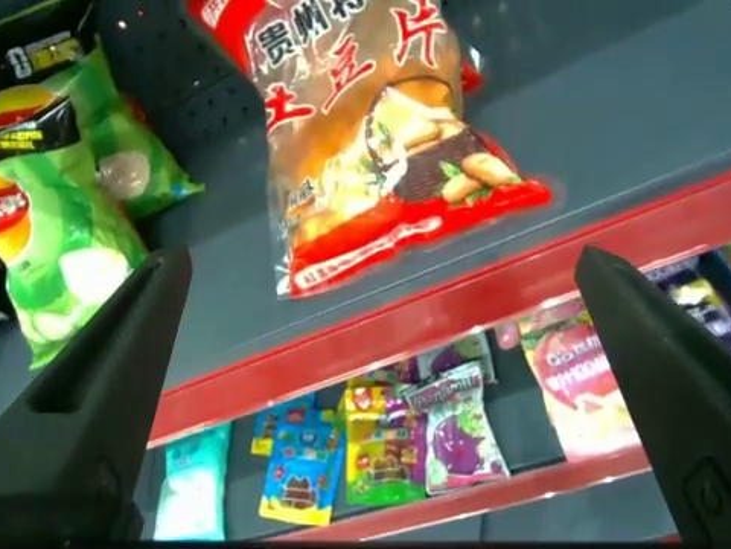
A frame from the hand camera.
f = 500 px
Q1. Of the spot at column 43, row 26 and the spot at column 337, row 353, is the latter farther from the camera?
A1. no

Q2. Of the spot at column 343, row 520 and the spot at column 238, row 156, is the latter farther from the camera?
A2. no

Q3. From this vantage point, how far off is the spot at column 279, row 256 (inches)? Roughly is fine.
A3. It's 14 inches away.

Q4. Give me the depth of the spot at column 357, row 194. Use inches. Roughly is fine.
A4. About 12 inches from the camera.

